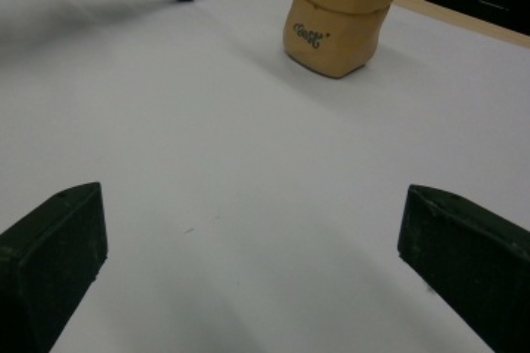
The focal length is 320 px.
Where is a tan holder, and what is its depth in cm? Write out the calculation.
Position in the image: (330, 37)
Endpoints: (283, 38), (377, 38)
Apparent size = 377 - 283 = 94 px
True size ≈ 8.1 cm
Depth = focal length × true size / apparent size = 320 × 8.1 / 94 = 27.6 cm
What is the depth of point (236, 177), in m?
0.211
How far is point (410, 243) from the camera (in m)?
0.093
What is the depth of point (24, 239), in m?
0.063
